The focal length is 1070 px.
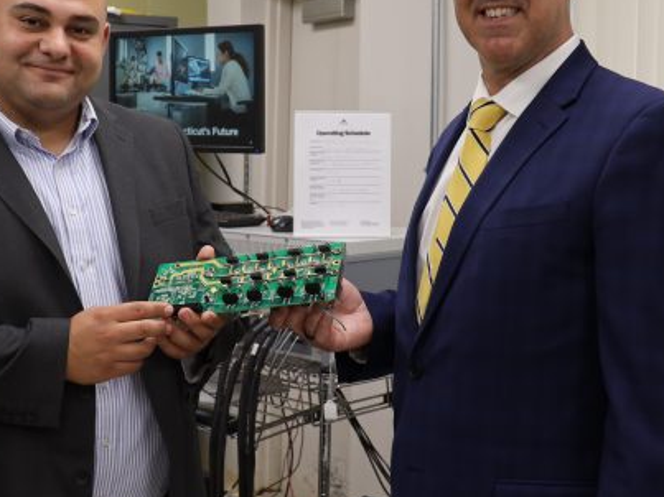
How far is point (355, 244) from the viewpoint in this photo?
2.43 metres

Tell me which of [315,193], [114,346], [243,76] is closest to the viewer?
[114,346]

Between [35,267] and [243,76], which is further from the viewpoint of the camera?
[243,76]

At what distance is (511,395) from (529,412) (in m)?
0.03

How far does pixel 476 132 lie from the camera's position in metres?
1.49

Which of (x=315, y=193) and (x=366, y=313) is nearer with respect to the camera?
(x=366, y=313)

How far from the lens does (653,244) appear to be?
1.22 meters

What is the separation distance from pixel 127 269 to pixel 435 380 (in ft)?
1.73

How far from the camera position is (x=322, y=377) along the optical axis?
229 centimetres

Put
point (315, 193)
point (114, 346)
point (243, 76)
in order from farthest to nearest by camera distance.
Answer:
1. point (243, 76)
2. point (315, 193)
3. point (114, 346)

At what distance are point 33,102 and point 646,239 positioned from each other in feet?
2.95

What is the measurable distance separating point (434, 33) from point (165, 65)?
1035mm

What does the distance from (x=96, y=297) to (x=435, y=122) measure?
2.22 meters

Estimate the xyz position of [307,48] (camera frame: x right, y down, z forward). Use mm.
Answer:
(-115, -930, 4883)

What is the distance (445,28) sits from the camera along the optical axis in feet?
11.9

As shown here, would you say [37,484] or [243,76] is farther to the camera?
[243,76]

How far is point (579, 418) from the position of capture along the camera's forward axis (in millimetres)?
1301

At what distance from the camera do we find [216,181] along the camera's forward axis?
5076 mm

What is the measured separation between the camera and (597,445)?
131 centimetres

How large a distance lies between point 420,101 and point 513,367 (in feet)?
8.37

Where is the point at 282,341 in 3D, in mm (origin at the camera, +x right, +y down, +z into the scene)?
(-99, 180, 2146)

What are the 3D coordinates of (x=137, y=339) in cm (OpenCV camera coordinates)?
(-26, 12, 146)

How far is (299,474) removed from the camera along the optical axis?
424 cm
